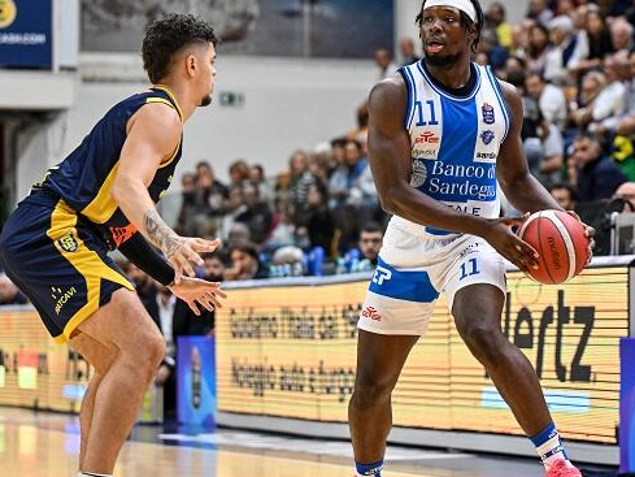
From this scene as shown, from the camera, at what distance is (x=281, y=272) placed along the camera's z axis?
15717mm

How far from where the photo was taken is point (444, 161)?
707 centimetres

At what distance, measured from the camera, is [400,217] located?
713cm

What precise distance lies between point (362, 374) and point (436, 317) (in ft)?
14.6

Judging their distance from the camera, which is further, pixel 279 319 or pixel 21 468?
pixel 279 319

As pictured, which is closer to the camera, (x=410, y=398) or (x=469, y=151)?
(x=469, y=151)

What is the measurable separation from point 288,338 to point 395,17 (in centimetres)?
1430

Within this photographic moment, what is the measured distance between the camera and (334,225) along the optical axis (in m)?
18.6

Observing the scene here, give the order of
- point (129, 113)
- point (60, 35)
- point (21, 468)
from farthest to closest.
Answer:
point (60, 35) → point (21, 468) → point (129, 113)

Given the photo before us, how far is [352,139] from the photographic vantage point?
21.2 meters

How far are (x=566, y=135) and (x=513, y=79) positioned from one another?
90 centimetres

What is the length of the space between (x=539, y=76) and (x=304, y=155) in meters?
3.28

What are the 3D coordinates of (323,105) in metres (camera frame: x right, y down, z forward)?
(0.11, -2.22, 27.06)

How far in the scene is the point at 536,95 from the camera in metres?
19.1

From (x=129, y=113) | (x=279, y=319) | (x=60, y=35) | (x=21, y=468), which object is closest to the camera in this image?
(x=129, y=113)

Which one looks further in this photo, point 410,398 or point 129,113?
point 410,398

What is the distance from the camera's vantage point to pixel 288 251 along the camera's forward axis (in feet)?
55.4

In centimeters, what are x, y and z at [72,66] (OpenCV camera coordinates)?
(-385, -269, 2545)

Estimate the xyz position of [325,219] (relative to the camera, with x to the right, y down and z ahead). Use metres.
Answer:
(0.09, -0.22, 18.61)

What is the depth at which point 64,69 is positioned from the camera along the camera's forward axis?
25.5 metres

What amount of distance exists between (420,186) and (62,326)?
5.55 ft

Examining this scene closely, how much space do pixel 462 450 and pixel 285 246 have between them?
7869 mm

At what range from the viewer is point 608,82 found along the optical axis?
17999 mm
